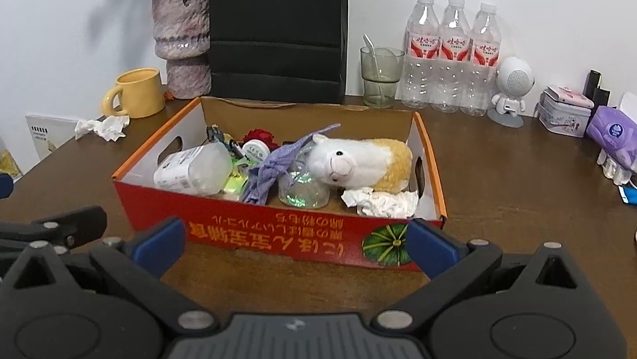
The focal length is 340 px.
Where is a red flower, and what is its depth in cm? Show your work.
Location: (259, 133)
Edge pixels: (246, 134), (275, 142)
Apparent size = sqrt((275 - 246)^2 + (142 - 134)^2) = 30 px
Physical size: about 4.1 cm
Depth = focal length * physical size / apparent size = 340 * 4.1 / 30 = 46.5 cm
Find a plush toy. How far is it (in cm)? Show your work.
Location: (378, 164)
Edge pixels: (307, 158), (410, 168)
Apparent size = sqrt((410 - 307)^2 + (168 - 158)^2) = 103 px
Physical size: about 11.5 cm
Depth = focal length * physical size / apparent size = 340 * 11.5 / 103 = 38.0 cm
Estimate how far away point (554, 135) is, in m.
0.552
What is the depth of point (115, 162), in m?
0.482
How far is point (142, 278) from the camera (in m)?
0.066
